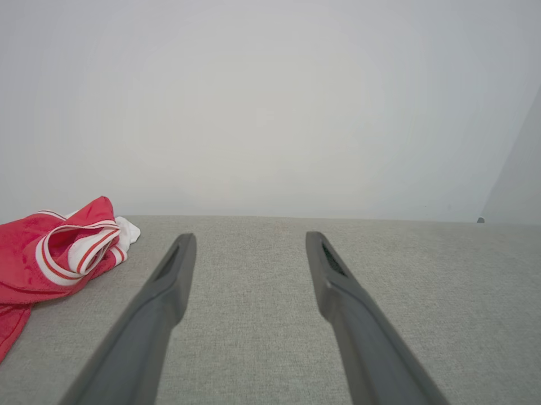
distance from the surface at [463, 295] to the surface at [300, 300] - 6.8 in
dist the surface at [53, 255] to the surface at [32, 363] - 3.6 in
viewer distance to the surface at [61, 160] - 20.5 in
the surface at [151, 201] to the surface at [372, 171] dist - 19.5 in
the surface at [32, 363] depth estimate - 8.4 in
